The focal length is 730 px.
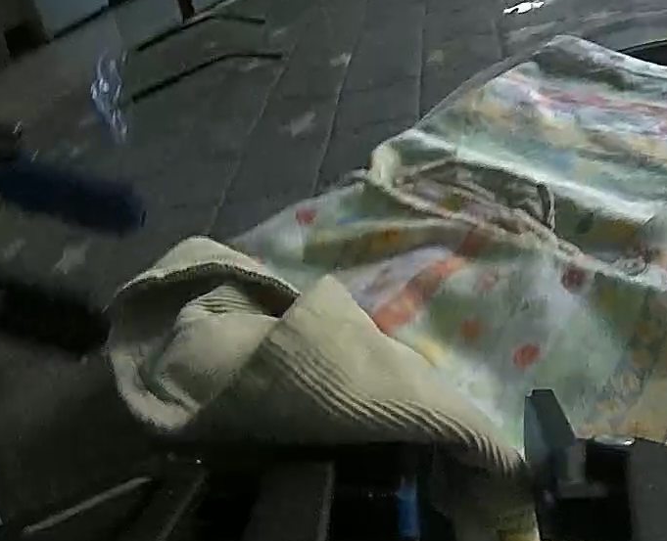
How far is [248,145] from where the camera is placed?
0.45 metres

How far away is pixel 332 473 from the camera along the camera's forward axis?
3.62 inches

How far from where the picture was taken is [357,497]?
0.298 feet

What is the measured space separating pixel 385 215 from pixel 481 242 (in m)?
0.05

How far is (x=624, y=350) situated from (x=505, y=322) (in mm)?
40

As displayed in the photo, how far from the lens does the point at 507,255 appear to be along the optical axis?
0.26 meters

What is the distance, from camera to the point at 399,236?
28.8 centimetres

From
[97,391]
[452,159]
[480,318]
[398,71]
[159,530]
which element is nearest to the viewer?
[159,530]

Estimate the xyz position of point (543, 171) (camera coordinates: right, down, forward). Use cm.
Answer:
(9.6, -4.6, 32.6)

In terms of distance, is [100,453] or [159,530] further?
[100,453]

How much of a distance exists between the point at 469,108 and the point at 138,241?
19.4 centimetres

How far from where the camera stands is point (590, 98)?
14.70 inches

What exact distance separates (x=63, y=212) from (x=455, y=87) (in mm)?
264

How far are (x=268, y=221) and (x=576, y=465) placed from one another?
0.857 ft

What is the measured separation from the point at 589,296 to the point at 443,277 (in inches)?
2.12

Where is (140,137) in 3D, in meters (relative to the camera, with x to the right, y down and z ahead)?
(-0.143, -0.094, 0.514)

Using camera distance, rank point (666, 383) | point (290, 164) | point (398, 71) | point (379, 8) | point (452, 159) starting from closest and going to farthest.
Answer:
point (666, 383) < point (452, 159) < point (290, 164) < point (398, 71) < point (379, 8)

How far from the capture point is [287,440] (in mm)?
106

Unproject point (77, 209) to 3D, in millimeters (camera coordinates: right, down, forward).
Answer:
(-91, -20, 246)

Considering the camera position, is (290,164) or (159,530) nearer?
(159,530)

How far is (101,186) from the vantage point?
0.812ft

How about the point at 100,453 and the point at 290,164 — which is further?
the point at 290,164

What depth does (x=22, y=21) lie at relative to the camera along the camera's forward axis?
4.41 metres
